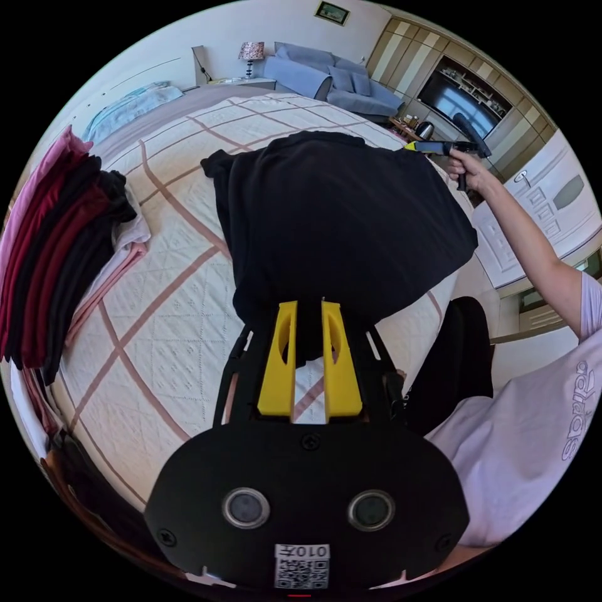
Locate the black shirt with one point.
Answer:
(338, 226)

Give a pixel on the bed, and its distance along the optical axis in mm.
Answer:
[169,276], 177 mm

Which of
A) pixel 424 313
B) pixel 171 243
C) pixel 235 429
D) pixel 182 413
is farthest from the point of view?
pixel 424 313

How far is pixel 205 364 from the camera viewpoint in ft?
0.527

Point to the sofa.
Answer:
[332, 79]

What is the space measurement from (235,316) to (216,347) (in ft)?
0.127

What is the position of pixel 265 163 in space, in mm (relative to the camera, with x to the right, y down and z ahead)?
(-59, -224, 217)

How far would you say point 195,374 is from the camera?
15.6cm

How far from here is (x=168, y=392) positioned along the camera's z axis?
0.143 meters

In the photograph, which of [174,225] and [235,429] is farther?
[174,225]

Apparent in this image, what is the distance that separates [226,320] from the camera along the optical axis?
0.579 ft

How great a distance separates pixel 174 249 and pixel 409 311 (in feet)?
1.115

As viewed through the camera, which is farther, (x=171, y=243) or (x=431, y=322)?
(x=431, y=322)

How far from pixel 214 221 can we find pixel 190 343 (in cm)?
16.2

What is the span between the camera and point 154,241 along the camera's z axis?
0.605 feet

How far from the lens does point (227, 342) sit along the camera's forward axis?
17.1cm

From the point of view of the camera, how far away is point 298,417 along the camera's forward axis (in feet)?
0.542

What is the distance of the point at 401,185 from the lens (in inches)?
11.37

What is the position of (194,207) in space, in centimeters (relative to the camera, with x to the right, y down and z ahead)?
(-16.4, -14.9, 20.9)

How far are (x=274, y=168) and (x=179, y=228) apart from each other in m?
0.167
